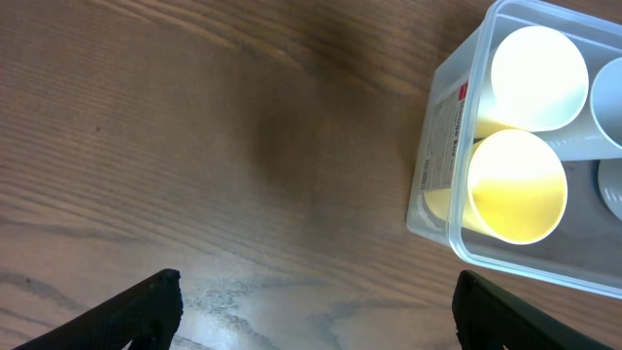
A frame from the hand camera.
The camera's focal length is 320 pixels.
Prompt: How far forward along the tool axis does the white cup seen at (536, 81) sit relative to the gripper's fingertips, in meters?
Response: In the gripper's forward direction, the gap from the tips to the white cup seen at (536, 81) measures 0.160 meters.

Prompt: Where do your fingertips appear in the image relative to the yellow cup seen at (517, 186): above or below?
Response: The fingertips appear below the yellow cup seen at (517, 186) in the image.

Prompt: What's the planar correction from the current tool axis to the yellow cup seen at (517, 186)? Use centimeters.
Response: In the gripper's frame, pointing the fingers straight at the yellow cup seen at (517, 186) calls for a shift of 15.8 centimeters to the right and 4.2 centimeters down.

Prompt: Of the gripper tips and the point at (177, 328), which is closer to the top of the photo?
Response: The gripper tips are nearer the top of the photo than the point at (177, 328).

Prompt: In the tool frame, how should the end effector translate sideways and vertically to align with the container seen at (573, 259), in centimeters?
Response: The alignment correction needed for the container seen at (573, 259) in the tool frame is 25.9 centimeters to the right and 13.9 centimeters down.

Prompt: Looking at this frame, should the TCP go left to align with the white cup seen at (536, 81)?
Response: No.

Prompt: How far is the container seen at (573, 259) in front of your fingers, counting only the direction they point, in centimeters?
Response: The forward offset of the container seen at (573, 259) from the gripper's fingertips along the gripper's axis is 17.2 centimeters.

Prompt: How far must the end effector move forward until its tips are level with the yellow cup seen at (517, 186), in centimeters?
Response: The gripper's remaining advance to be level with the yellow cup seen at (517, 186) is 14.3 centimeters.

